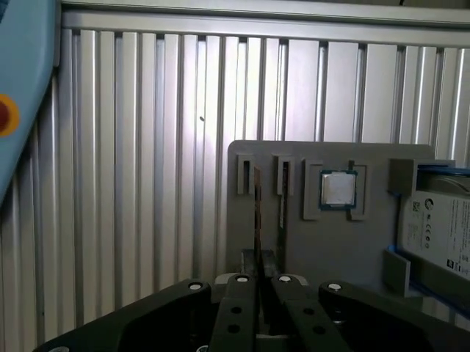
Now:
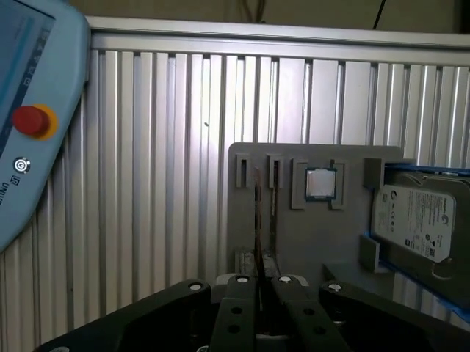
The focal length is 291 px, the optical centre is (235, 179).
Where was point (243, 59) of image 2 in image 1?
[245, 40]
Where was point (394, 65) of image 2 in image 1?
[425, 48]
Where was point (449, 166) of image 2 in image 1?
out of view
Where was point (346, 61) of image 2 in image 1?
[368, 43]
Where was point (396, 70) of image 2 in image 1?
[427, 55]
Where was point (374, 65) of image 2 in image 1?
[401, 49]
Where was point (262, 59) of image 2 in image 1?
[268, 40]
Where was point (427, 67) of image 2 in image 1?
[464, 50]
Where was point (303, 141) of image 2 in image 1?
[316, 139]
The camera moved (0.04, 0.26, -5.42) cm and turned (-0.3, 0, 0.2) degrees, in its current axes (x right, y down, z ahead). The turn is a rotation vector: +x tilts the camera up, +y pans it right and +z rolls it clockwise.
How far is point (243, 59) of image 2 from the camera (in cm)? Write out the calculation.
In image 1: (245, 40)
Lens distortion: small
With the camera's turn undone = (245, 40) rotated by (0.3, 0, -0.2) degrees = (245, 38)
Shift in y = 38 - 59 = -21 px
Pixels from centre = 38 - 179 = -141 px
Depth = (focal length × move down - pixels from centre × move ahead) / shift = (291 × 0.26 - (-141) × (-5.42)) / (-21) = (75.66 - 764.22) / (-21) = -688.56 / (-21) = 32.8 cm
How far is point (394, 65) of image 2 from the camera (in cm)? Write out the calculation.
In image 1: (425, 48)
Lens distortion: small
With the camera's turn undone = (425, 48) rotated by (0.3, 0, -0.2) degrees = (425, 45)
Shift in x = 425 - 394 = 31 px
Pixels from centre = 425 - 235 = 190 px
Depth = (focal length × move right - pixels from centre × move ahead) / shift = (291 × 0.04 - 190 × (-5.42)) / 31 = (11.64 - (-1029.8)) / 31 = 1041.44 / 31 = 33.6 cm
